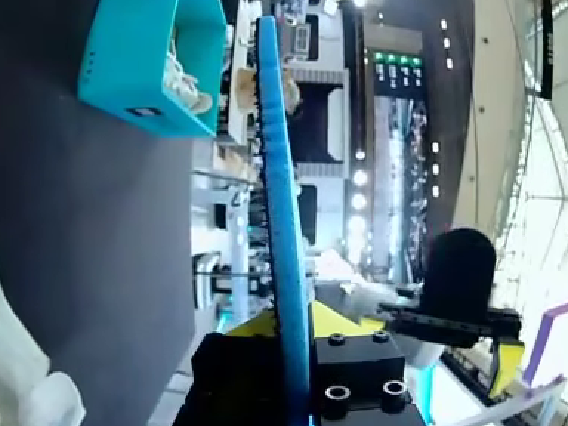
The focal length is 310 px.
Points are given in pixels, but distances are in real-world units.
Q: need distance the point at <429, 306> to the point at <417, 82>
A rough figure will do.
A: The point at <417, 82> lies at a distance from the point at <429, 306> of about 7.1 metres.
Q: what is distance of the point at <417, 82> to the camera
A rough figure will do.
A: Relative to the camera, the point at <417, 82> sits at a depth of 6.0 metres.
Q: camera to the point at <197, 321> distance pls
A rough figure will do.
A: The camera sees the point at <197, 321> at a depth of 3.8 metres.
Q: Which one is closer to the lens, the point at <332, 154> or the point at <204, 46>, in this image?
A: Depth-wise, of the point at <332, 154> and the point at <204, 46>, the nearer is the point at <204, 46>.
